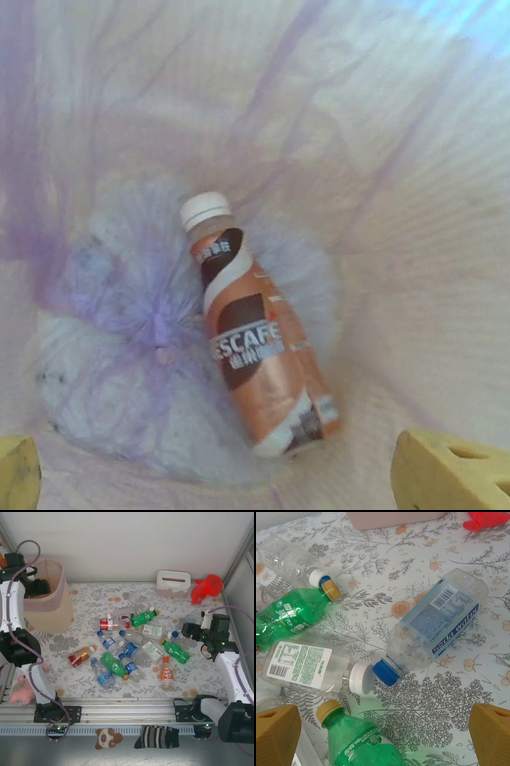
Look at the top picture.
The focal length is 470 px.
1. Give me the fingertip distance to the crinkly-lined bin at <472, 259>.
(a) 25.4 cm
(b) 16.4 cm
(b) 16.4 cm
